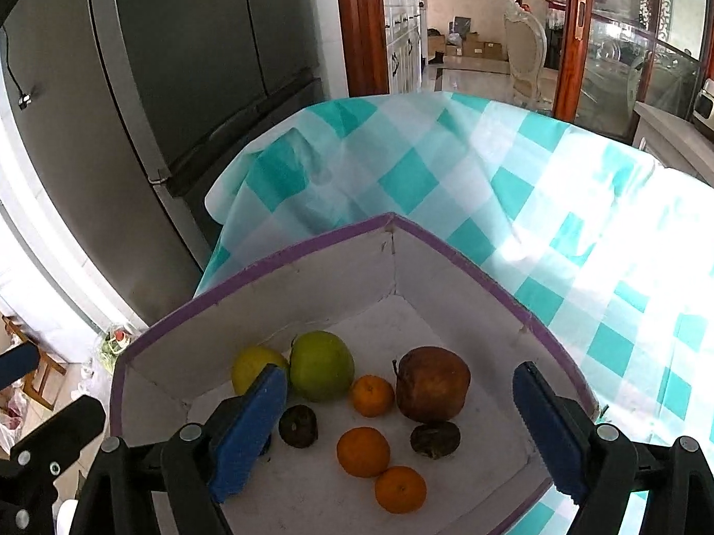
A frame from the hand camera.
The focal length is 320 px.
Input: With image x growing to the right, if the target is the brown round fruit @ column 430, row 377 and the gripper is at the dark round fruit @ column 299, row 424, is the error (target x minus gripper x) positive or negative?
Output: Positive
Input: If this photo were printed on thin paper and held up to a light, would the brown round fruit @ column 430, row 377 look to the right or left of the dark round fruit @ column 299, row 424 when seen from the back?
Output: Left
